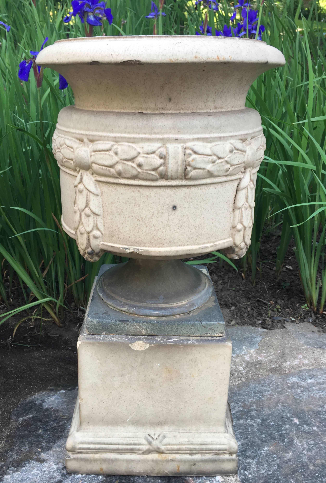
camera-to-urn foot @ (154, 287) distance (feet) = 4
camera-to-pixel (95, 163) distance (feet) = 4
camera-to-urn pedestal base @ (153, 397) distance (feet) = 4
camera-to-urn @ (158, 215) distance (feet) = 4
camera-to-flared lip of urn @ (159, 50) distance (feet) = 3
camera-to-pixel (261, 372) distance (feet) = 5
depth reading for pixel (323, 414) (feet) = 5
